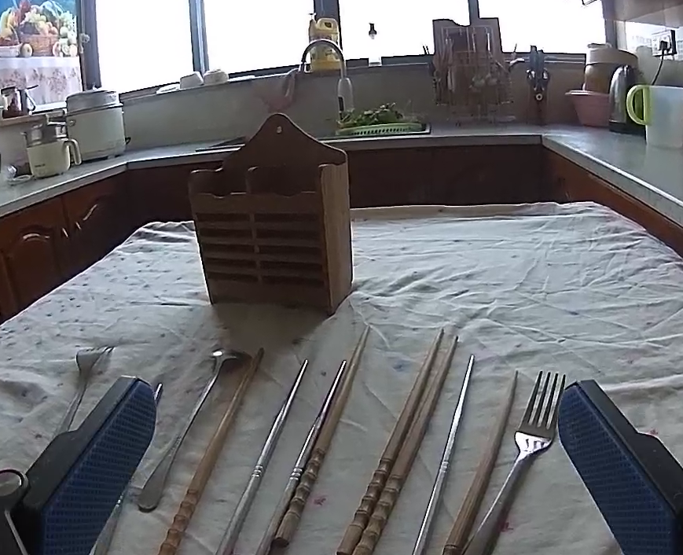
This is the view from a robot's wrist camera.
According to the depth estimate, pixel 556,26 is 1.78 metres from the camera.
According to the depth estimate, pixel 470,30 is 1.56 metres from the camera.
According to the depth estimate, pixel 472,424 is 0.29 metres from the camera.
